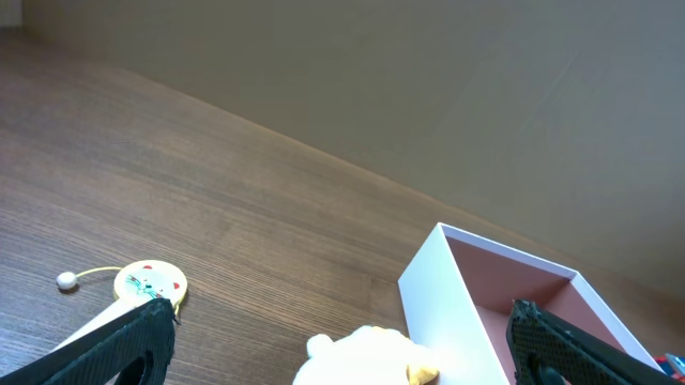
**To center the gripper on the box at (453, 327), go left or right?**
right

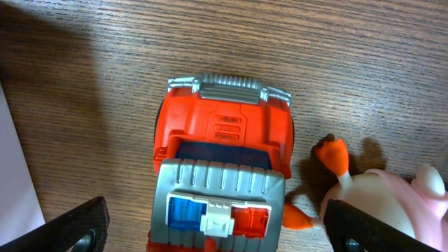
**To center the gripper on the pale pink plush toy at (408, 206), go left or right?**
right

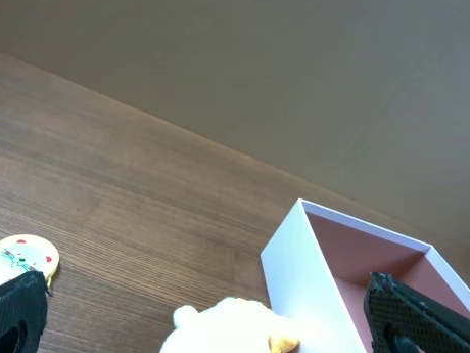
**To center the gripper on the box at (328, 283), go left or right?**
right

